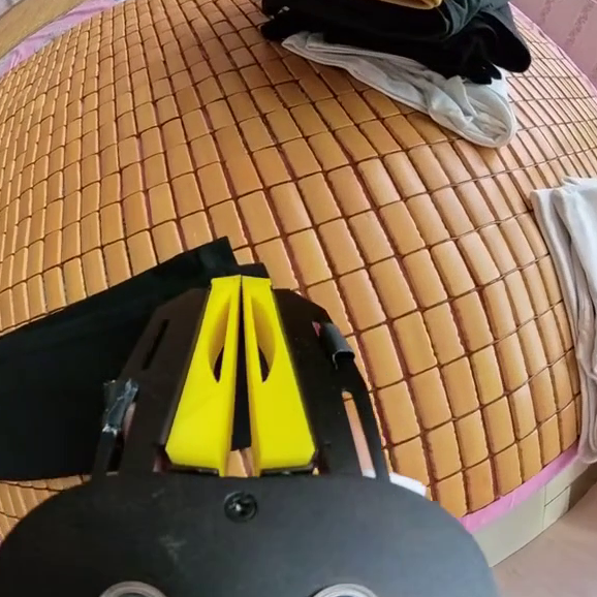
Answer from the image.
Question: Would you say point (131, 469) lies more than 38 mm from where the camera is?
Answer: Yes.

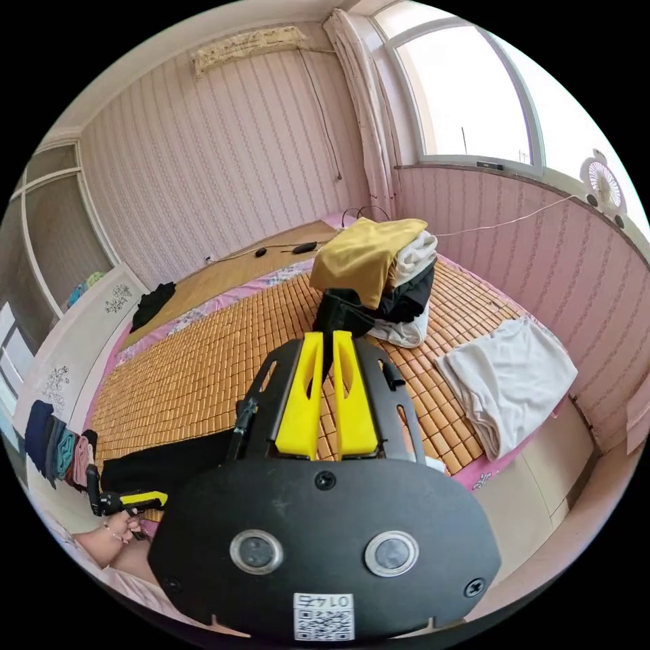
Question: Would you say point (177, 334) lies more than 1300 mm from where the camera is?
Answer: No.

